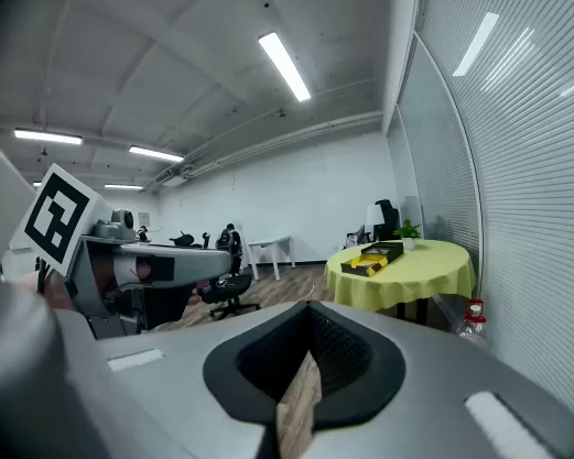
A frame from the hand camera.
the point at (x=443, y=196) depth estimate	1.02 metres
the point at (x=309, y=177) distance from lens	3.52 metres
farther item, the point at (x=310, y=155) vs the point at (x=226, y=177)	the point at (x=226, y=177)
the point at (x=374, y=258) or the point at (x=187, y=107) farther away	the point at (x=187, y=107)
